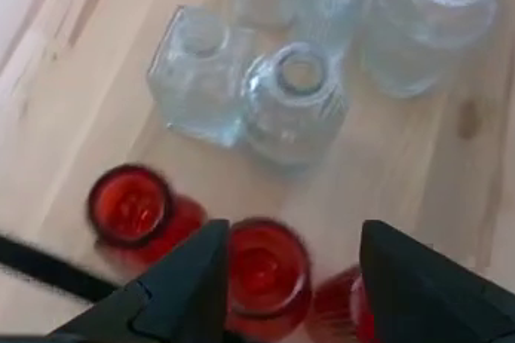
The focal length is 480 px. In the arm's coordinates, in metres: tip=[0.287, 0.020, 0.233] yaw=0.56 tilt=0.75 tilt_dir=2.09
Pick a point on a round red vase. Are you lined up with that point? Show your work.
Round red vase: at (270, 266)
Going straight down, the gripper lands at: (276, 296)
Gap right in the image ≈ -0.002 m
Gap up in the image ≈ 0.012 m
Image right, in the arm's axes = (cos(yaw), sin(yaw)) = (cos(0.56), sin(0.56)) = (0.847, 0.531)
Image up, in the arm's axes = (-sin(yaw), cos(yaw)) = (-0.531, 0.847)
Move = gap right * image right + gap up * image up = -0.002 * (0.847, 0.531) + 0.012 * (-0.531, 0.847) = (-0.008, 0.009) m
Goal = tip + move = (0.287, 0.020) + (-0.008, 0.009) = (0.279, 0.029) m
Length of the move = sqrt((-0.008)^2 + 0.009^2) = 0.012 m
Lined up (within 0.02 m)? 0.012 < 0.02, so yes
